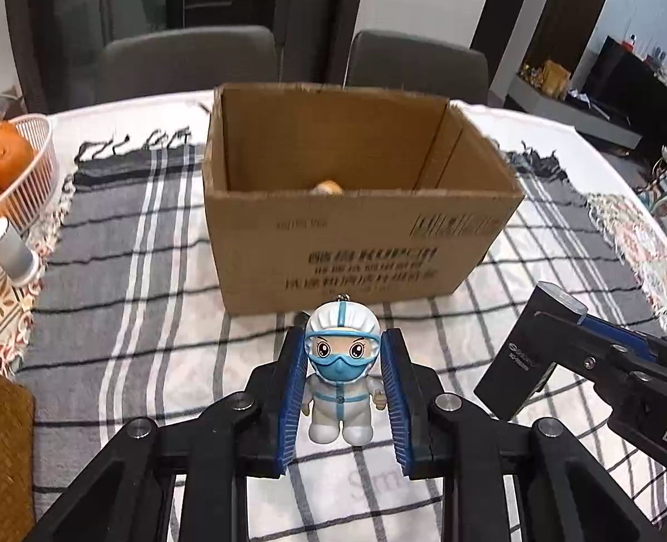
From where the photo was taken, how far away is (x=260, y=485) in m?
0.220

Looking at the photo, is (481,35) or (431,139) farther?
(481,35)

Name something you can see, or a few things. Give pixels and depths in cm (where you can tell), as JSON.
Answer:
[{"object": "white cylinder", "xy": [11, 252]}, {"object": "open cardboard box", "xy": [348, 230], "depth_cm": 22.0}]

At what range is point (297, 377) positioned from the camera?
99 mm

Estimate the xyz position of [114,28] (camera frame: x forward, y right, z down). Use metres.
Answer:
(0.962, -0.959, -1.019)

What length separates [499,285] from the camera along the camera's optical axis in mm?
366

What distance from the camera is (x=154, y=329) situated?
0.911 feet

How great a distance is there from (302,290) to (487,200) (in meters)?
0.159

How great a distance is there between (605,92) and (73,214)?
3.883 meters

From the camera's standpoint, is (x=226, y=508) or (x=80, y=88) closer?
(x=226, y=508)

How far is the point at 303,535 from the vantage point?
200 mm

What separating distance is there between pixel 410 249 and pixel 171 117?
0.459 metres

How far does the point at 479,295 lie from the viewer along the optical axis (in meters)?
0.353

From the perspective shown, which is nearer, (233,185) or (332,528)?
(332,528)

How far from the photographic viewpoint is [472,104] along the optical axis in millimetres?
712

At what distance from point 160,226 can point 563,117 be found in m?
2.959

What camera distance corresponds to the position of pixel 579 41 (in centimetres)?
184.1

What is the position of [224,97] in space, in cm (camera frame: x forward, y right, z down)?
(25.9, -9.6, -15.0)
